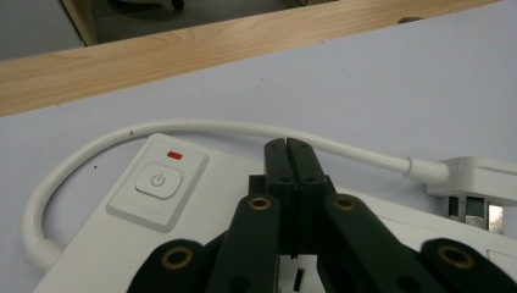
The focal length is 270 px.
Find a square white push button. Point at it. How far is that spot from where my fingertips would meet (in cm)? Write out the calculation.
Where the fingertips would meet: at (281, 164), depth ≈ 11.4 cm
Square white push button: at (159, 180), depth ≈ 11.0 cm
Forward = object depth - fingertip depth = 11.0 - 11.4 = -0.4 cm
Right of the fingertips ≈ -5.1 cm
Down from the fingertips ≈ 0.6 cm
Straight-line distance = √(forward² + right² + down²) = √((-0.4)² + (-5.1)² + 0.6²) = 5.2 cm
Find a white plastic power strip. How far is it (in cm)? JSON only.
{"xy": [143, 216], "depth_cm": 10.1}
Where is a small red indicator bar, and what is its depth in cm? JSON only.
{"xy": [177, 155], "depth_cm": 11.9}
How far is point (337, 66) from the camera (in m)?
0.21
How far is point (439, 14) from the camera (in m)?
0.31
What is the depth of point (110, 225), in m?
0.10
